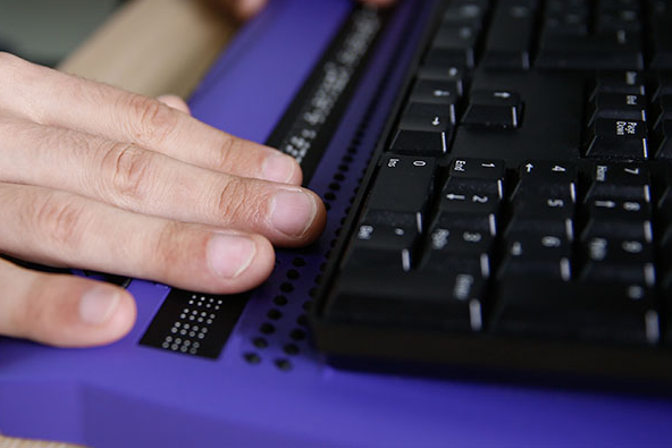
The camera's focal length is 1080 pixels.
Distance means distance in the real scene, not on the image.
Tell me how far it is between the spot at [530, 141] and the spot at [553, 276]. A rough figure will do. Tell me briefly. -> ~6 centimetres
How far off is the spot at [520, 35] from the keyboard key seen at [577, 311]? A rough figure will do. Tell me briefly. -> Best guess: 12 centimetres.
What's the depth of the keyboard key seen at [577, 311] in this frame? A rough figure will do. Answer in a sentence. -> It's 22 centimetres away.
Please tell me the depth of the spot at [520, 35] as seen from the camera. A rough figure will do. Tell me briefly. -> About 32 centimetres from the camera.
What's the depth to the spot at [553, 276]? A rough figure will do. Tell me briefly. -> Estimated at 23 centimetres.
